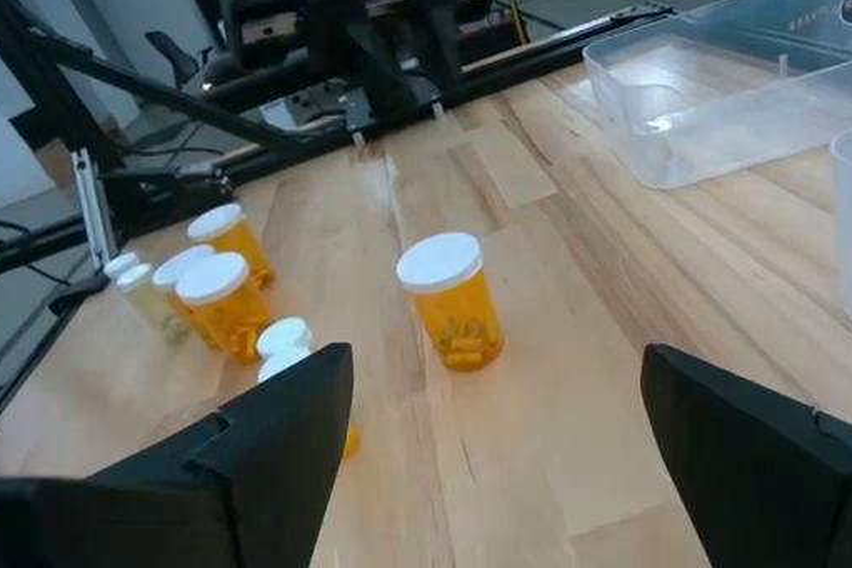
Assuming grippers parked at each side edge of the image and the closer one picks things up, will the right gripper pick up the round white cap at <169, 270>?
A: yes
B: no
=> B: no
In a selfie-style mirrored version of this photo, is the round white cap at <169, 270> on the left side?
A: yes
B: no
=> B: no
